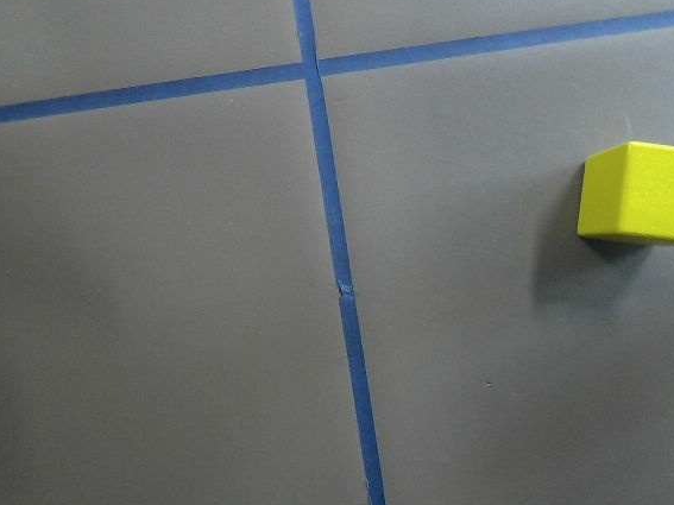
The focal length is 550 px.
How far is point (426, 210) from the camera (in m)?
0.34
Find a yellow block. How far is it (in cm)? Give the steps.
Pixel: (648, 194)
Edges: (642, 242), (652, 143)
Span in the image = √((652 − 642)² + (242 − 143)²) = 100 px
Real span ≈ 5.2 cm
Depth = focal length × real span / span in the image = 550 × 5.2 / 100 = 28.6 cm
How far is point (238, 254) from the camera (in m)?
0.33
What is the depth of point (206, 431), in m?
0.34
